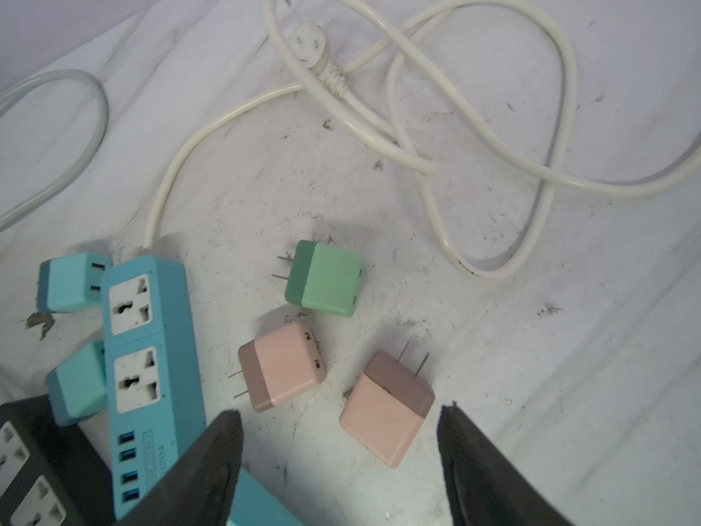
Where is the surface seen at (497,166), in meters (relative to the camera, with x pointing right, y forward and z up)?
(0.104, 0.214, 0.064)

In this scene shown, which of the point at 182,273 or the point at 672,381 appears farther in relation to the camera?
the point at 182,273

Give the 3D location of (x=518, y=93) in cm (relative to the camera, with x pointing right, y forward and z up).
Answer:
(12.3, 22.1, 11.7)

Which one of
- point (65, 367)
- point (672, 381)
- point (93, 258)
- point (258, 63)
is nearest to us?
point (672, 381)

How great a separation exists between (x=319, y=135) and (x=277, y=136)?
37 millimetres

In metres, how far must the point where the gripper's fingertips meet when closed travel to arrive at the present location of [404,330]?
0.12

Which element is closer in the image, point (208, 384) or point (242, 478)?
point (242, 478)

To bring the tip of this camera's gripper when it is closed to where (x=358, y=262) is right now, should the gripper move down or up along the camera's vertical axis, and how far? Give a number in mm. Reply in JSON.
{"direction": "up", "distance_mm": 48}

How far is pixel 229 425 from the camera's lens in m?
0.09

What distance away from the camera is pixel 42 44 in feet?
1.03

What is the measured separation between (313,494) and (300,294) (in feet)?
0.40

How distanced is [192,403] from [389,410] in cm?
13.8

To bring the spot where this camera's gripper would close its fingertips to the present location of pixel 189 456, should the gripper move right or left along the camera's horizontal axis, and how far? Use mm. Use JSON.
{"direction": "left", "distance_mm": 35}

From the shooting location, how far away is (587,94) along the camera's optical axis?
0.21 m

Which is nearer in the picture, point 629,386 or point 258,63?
point 629,386

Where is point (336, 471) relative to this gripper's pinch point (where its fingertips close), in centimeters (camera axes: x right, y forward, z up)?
(-0.4, 10.0, -7.9)

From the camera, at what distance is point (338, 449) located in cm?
19.8

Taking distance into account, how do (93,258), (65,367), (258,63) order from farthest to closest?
(258,63)
(93,258)
(65,367)

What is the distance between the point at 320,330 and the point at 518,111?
0.21 meters

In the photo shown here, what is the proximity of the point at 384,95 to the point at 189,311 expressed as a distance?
0.22 meters

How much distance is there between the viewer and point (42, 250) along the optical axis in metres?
0.27

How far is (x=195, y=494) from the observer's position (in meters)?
0.07

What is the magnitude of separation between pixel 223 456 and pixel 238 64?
303 millimetres

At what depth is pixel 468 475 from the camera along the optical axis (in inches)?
2.97

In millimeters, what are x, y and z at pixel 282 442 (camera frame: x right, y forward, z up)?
(-47, 204, -115)

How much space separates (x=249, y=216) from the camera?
0.24m

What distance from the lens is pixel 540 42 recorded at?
22.5 centimetres
